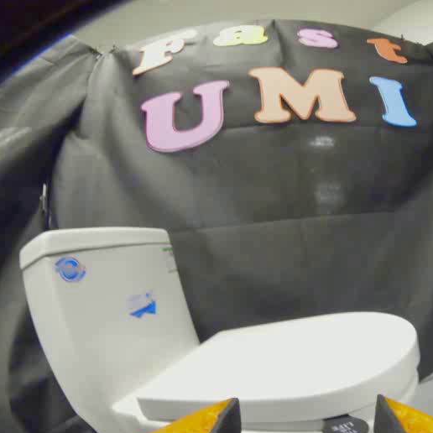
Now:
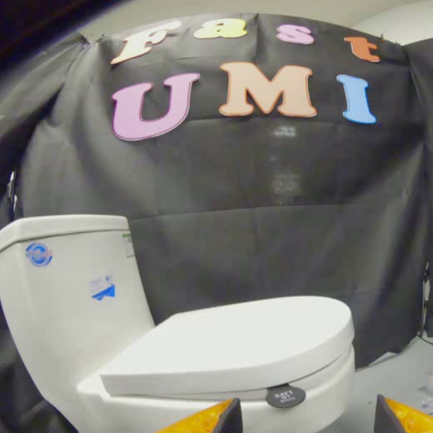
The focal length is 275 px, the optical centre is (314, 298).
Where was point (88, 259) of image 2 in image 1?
[126, 274]
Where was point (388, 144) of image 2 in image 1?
[431, 147]
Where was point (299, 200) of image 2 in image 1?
[346, 209]
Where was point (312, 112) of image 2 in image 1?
[351, 116]
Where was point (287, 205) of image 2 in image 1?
[333, 214]
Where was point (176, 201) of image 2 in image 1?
[218, 213]
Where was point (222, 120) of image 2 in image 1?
[259, 128]
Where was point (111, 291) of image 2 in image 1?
[151, 308]
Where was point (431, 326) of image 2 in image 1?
out of view
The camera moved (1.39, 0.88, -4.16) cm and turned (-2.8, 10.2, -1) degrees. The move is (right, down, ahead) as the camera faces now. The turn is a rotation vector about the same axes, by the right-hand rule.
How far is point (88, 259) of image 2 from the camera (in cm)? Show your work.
Same point in image 1: (126, 274)
Lens distortion: too large to triangulate
Depth by eye ≈ 38.1 cm
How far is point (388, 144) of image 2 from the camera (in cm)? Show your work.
Same point in image 1: (431, 147)
Lens distortion: too large to triangulate
Depth by eye ≈ 93.3 cm
